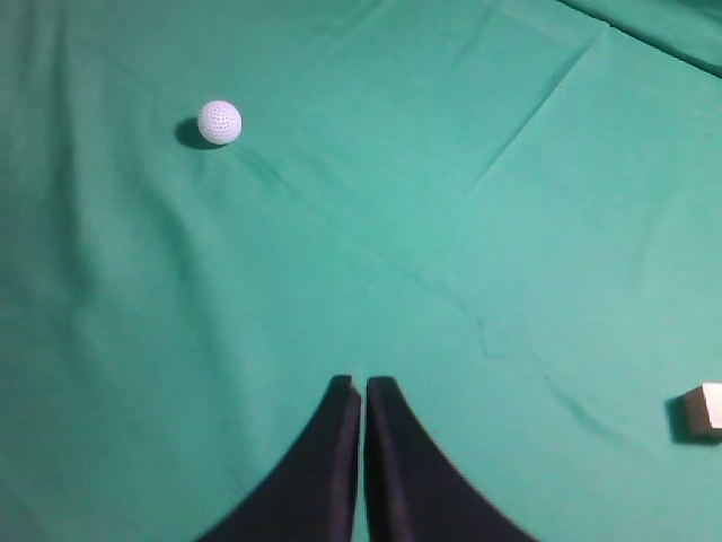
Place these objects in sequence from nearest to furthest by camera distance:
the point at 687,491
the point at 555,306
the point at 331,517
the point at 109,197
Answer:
the point at 331,517, the point at 687,491, the point at 555,306, the point at 109,197

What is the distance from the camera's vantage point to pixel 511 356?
0.437 meters

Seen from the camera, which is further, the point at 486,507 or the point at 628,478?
the point at 628,478

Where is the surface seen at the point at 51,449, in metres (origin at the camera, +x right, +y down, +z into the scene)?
(-0.231, 0.147, 0.413)

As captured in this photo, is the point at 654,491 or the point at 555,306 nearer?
the point at 654,491

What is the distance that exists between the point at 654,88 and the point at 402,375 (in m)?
0.388

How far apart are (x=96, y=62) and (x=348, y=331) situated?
426mm

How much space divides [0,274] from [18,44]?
1.005 feet

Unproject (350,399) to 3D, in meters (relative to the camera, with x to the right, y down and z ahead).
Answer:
(-0.002, 0.027, 0.102)

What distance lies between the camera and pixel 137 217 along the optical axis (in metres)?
0.510

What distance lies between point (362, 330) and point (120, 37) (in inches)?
17.86

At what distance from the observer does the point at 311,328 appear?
1.491 feet

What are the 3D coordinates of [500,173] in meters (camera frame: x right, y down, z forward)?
(0.128, -0.073, 0.521)

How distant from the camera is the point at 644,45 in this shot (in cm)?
58.5

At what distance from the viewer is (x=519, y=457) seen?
1.314 ft

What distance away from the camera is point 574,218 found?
493mm

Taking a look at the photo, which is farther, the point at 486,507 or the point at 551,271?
the point at 551,271

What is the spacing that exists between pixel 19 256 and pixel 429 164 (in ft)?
1.243

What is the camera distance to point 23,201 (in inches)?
20.61

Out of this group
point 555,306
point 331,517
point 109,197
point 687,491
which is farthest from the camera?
point 109,197

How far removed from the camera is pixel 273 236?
19.61 inches

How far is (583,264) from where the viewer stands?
472mm

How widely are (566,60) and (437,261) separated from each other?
0.900 ft
